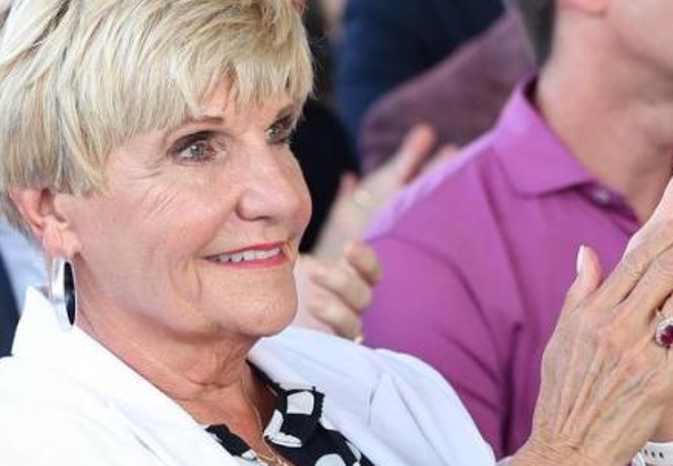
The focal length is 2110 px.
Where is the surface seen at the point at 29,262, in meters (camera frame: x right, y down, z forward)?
(-0.44, 0.04, 3.04)

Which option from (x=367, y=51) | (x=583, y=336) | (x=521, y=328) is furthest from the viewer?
(x=367, y=51)

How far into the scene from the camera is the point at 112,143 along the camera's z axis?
2065 mm

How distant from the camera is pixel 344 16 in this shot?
5.18m

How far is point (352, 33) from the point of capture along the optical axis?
199 inches

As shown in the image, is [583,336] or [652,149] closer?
[583,336]

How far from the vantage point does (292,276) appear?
2150 mm

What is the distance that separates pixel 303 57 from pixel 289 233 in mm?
179

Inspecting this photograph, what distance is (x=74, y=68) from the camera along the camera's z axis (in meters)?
2.03

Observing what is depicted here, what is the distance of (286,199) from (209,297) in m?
0.12

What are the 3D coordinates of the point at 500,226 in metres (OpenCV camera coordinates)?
(0.24, -0.01, 3.04)

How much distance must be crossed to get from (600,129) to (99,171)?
1278 millimetres

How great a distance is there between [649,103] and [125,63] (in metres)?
1.33

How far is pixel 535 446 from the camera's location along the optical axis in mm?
2023

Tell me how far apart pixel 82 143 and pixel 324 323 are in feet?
2.33

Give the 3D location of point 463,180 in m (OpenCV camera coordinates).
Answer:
(0.18, -0.08, 3.09)

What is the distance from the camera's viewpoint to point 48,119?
2.06 metres

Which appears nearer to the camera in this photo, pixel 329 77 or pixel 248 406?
pixel 248 406

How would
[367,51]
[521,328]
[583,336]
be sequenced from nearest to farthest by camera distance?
1. [583,336]
2. [521,328]
3. [367,51]

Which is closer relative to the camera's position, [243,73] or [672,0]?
[243,73]

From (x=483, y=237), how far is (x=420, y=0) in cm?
208

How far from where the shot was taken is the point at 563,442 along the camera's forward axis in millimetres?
2014

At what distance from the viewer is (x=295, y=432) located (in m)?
2.21
